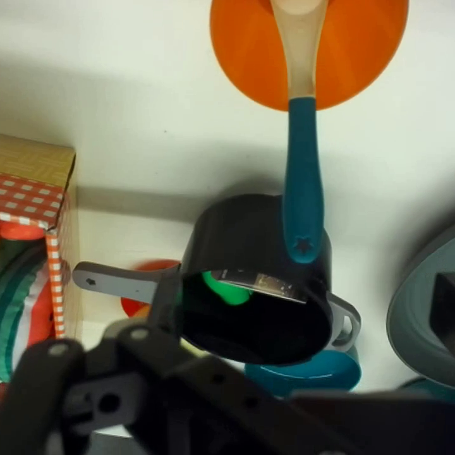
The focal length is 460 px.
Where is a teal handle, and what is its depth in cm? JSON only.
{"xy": [303, 176], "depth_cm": 20.1}
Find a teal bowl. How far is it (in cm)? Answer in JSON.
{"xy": [315, 373], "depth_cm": 50.1}
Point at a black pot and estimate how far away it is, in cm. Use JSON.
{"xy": [255, 231], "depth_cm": 30.9}
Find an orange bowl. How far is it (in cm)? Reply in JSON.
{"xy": [246, 64], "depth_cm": 22.1}
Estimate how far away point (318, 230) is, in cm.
20.0
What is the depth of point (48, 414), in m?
0.088
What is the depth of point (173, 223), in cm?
37.8
